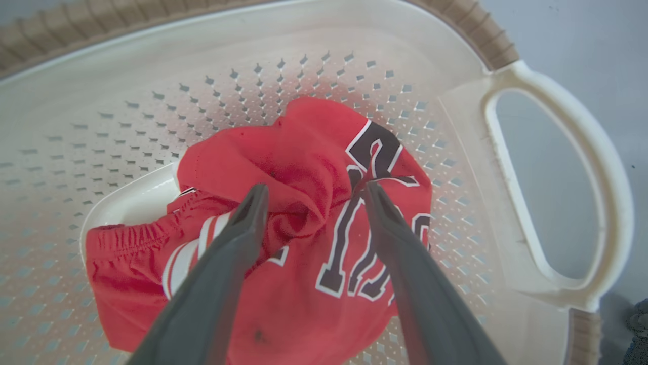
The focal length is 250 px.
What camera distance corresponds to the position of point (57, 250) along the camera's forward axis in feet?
0.51

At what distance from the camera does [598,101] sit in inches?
11.71

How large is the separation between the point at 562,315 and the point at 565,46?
340 millimetres

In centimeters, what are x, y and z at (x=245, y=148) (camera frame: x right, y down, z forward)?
(-4.6, -1.6, 15.0)

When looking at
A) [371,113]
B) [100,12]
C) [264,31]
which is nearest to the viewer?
[100,12]

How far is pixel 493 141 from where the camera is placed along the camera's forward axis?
0.13 metres

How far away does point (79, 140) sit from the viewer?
0.416 feet

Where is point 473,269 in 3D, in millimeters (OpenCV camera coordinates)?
(105, 66, 172)

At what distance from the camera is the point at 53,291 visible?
0.15 metres

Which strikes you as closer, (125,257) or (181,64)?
(181,64)

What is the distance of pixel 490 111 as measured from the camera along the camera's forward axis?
126 millimetres

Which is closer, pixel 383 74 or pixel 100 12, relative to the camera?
pixel 100 12

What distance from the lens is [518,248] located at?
0.14 m

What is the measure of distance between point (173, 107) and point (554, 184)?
39.1 centimetres

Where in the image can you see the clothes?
[304, 162]

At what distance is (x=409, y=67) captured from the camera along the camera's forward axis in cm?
14.1

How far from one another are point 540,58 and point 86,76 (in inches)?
16.34

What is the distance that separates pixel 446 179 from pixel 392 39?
10.0 centimetres
